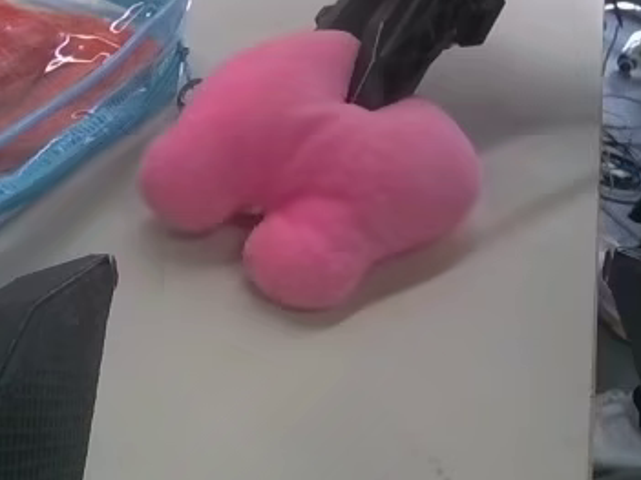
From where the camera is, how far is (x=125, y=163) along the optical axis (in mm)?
252

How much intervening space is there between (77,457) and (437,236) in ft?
0.559

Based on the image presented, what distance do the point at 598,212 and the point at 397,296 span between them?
113mm

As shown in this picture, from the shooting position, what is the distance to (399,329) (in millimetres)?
219

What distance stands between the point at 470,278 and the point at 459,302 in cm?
1.4

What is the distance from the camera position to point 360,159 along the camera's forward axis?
0.700 feet

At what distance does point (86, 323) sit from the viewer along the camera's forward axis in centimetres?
8.6

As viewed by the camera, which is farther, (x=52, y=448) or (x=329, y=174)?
(x=329, y=174)

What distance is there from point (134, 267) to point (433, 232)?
0.311 ft

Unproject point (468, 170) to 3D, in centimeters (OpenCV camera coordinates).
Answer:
(4.7, -2.2, 23.1)

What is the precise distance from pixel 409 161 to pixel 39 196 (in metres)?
0.118

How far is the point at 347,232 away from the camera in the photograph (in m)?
0.216

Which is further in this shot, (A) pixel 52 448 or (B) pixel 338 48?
(B) pixel 338 48

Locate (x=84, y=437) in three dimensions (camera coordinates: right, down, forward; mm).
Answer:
(-29, 24, 87)

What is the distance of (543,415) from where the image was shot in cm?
20.8

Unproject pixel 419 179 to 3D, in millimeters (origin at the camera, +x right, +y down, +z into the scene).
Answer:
(29, -18, 218)

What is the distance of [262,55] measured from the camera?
0.778 ft

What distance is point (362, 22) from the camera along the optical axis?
273 millimetres

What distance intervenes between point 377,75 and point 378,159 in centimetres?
5.2

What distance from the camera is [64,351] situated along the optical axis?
7.8cm
